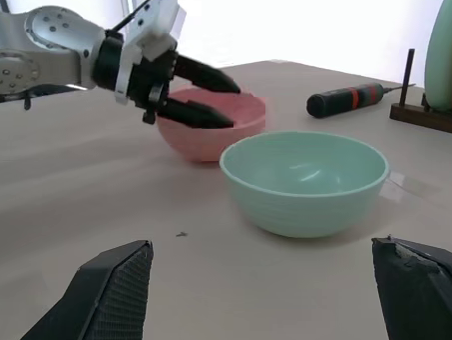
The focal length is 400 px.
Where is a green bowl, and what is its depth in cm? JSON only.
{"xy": [303, 184], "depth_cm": 36.6}
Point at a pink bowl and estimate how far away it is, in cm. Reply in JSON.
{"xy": [197, 144], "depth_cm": 40.5}
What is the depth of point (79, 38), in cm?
35.7
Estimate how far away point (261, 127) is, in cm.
42.3
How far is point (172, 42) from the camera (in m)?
0.350
